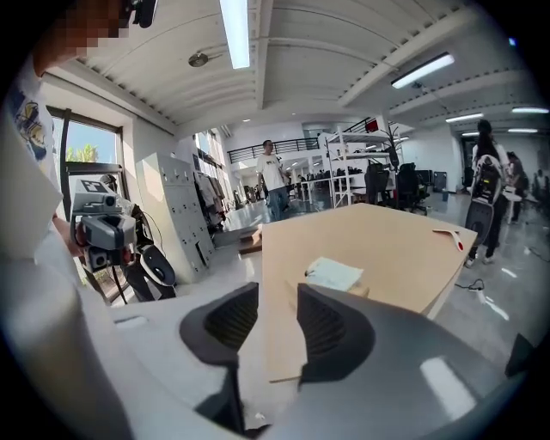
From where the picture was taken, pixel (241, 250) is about 2.29 m away.
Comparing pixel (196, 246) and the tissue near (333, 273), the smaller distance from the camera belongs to the tissue near (333, 273).
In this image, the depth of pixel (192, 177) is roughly 2.04 m.
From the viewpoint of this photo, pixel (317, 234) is 0.72 m away.
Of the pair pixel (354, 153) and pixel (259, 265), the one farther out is pixel (354, 153).
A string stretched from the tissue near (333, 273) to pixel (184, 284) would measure 2.18 m.
